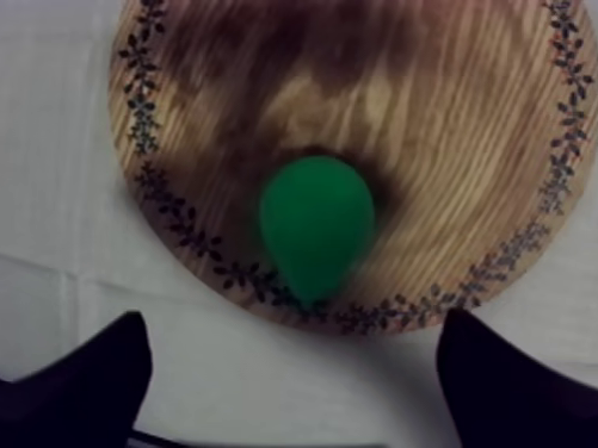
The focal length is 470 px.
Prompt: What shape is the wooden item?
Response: round

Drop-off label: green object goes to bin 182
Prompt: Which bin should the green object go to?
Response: bin 182

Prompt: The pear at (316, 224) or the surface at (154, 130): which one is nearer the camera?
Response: the pear at (316, 224)

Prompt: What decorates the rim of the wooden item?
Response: a leafy vine pattern

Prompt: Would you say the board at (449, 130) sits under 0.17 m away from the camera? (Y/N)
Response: N

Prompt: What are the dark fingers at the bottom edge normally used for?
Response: gripping objects

